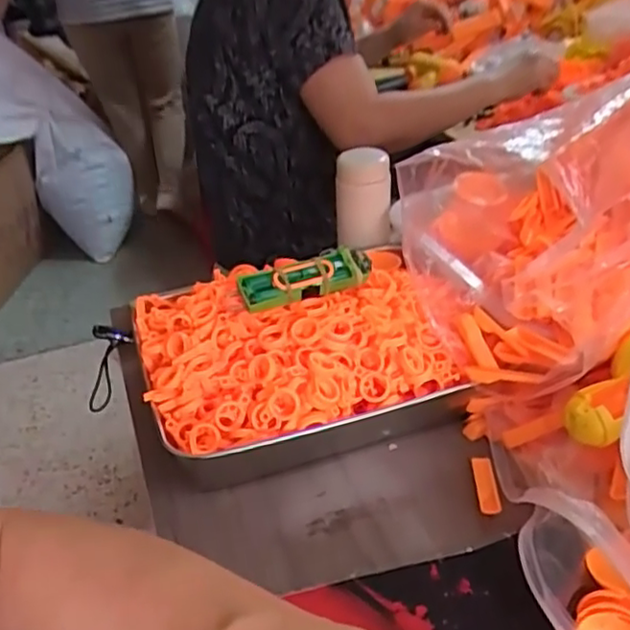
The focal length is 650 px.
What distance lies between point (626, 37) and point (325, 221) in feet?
1.833

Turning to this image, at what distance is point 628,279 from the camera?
49.4 cm

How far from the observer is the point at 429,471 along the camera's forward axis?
0.516m

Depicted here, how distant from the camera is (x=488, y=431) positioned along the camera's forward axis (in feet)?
1.745

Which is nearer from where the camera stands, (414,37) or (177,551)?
(177,551)

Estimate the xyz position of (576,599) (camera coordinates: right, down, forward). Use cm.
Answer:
(15.8, 17.2, 38.1)

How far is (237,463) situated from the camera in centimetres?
50.6

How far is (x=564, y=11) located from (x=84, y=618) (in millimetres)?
1584

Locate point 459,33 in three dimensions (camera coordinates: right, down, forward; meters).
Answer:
(0.305, -0.591, 1.426)

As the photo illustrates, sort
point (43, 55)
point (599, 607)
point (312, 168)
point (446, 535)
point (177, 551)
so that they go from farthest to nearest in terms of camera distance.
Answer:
1. point (43, 55)
2. point (312, 168)
3. point (446, 535)
4. point (599, 607)
5. point (177, 551)

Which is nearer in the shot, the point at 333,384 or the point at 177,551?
the point at 177,551

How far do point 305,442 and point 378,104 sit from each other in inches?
27.41

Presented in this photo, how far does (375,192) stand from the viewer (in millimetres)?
696

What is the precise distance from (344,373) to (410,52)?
1114 millimetres

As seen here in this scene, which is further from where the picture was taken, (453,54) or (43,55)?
(43,55)

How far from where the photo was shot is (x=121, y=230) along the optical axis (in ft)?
6.892

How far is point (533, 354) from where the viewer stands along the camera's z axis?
49.5cm

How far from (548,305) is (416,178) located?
13.7cm

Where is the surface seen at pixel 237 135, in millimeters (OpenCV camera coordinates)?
(-132, -300, 1119)

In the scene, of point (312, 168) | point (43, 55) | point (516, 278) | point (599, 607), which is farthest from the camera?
point (43, 55)

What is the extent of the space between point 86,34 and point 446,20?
0.901 m

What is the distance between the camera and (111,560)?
0.289 m

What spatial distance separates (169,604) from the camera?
26.8cm
